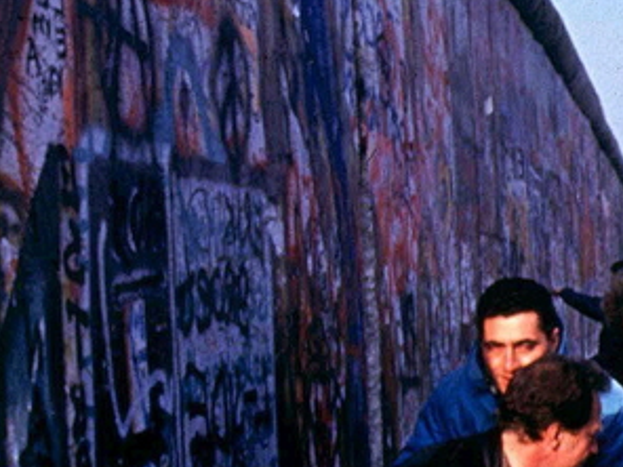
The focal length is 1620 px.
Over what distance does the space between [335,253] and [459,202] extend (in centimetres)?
412

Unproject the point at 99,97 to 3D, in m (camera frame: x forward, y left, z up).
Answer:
(3.53, 0.46, 0.29)

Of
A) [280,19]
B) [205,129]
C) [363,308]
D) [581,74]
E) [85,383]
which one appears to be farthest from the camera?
[581,74]

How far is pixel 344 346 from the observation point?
636 cm

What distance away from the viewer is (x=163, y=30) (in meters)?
4.05

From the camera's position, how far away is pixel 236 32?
4.82 metres

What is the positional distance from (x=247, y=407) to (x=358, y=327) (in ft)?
6.75

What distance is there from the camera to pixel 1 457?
9.37ft

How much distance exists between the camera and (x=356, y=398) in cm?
654

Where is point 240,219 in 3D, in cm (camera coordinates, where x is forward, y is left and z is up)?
(473, 21, 4)

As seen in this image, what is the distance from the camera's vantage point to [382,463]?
699cm

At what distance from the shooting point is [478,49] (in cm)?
1139

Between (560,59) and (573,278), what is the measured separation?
10.3ft

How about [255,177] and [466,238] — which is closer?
[255,177]

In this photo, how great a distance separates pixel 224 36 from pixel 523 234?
9891 millimetres

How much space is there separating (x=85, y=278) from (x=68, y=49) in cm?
47

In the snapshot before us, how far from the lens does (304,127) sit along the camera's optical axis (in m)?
5.74

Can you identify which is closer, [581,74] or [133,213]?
[133,213]

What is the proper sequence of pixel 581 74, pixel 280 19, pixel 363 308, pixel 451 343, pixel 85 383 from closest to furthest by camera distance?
pixel 85 383 → pixel 280 19 → pixel 363 308 → pixel 451 343 → pixel 581 74

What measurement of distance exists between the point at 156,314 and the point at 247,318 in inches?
37.4

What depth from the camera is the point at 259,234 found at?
16.3 feet

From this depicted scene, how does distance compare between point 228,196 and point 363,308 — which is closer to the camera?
point 228,196

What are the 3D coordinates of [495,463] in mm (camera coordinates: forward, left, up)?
(3970, -454, -568)
